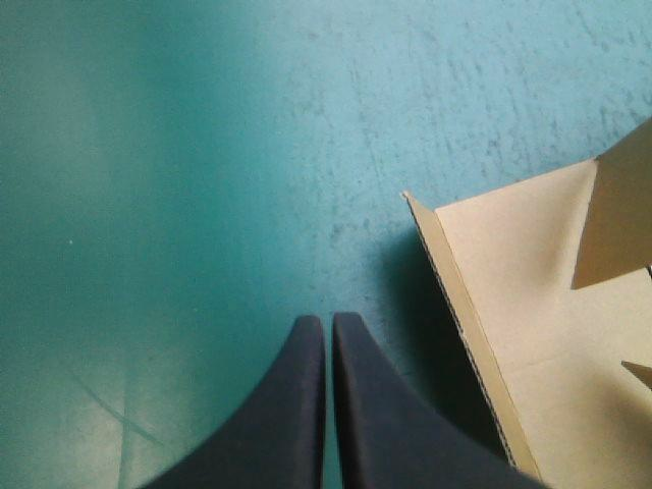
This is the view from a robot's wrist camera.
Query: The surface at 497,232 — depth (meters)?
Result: It's about 0.292 m away.
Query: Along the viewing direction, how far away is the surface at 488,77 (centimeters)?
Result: About 31.7 cm.
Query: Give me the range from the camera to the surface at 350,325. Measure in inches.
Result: Depth: 4.3 in.
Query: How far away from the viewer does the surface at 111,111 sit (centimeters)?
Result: 31.1 cm.
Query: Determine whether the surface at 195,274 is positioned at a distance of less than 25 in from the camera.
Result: yes
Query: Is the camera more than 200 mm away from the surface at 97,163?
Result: yes
